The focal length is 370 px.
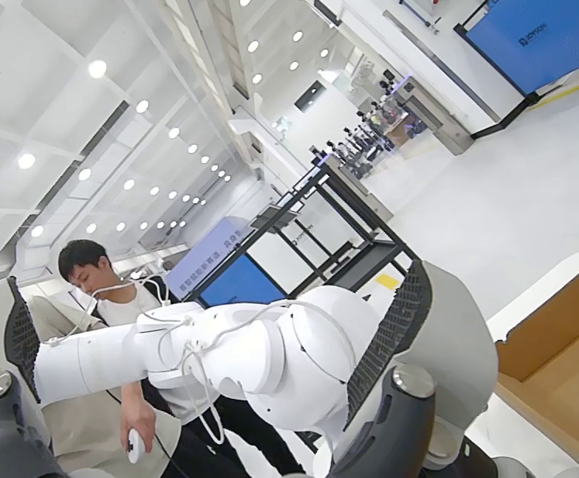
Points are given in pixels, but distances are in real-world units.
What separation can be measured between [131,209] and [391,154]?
3898 mm

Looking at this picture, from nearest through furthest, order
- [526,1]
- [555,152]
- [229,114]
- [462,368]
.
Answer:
[462,368]
[555,152]
[526,1]
[229,114]

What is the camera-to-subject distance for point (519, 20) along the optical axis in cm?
358.3

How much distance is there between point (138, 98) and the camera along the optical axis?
469.0cm

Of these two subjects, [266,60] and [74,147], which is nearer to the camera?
[74,147]

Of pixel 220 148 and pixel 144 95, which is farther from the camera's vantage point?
pixel 220 148

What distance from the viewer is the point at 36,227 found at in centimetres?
455.2

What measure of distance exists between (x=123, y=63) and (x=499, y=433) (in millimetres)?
4827

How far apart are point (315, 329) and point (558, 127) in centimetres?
366.0

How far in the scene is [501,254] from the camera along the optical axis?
7.795 feet

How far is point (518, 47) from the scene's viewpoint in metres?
3.81

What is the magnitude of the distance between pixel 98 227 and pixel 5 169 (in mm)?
2008

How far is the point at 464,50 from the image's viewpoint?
400.6cm

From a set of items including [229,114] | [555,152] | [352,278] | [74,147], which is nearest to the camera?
[352,278]

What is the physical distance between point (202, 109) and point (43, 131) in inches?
99.31

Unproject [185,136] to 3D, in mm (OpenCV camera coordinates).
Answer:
(-1657, -1534, 5808)

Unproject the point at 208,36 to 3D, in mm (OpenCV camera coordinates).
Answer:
(-1055, -2552, 4841)

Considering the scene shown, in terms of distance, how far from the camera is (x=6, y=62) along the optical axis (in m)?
2.97

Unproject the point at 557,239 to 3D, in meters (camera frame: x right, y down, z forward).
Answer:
(1.320, 0.020, 2.100)

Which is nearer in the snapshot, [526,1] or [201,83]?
[526,1]

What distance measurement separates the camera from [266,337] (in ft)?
0.84

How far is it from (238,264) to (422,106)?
364.2 cm

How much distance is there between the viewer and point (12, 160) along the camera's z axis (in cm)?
360.7
